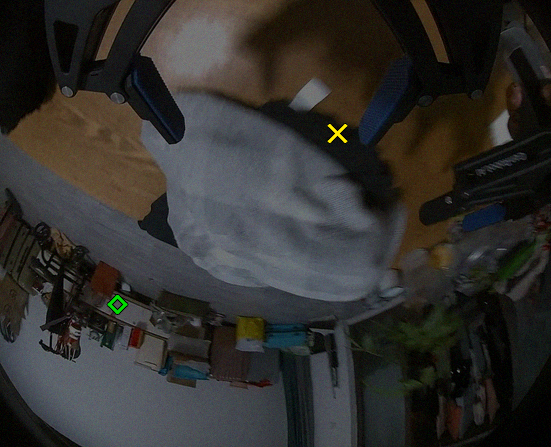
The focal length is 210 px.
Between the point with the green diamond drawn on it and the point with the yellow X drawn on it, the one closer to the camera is the point with the yellow X drawn on it.
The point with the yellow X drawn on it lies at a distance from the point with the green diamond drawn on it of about 213.9 centimetres.
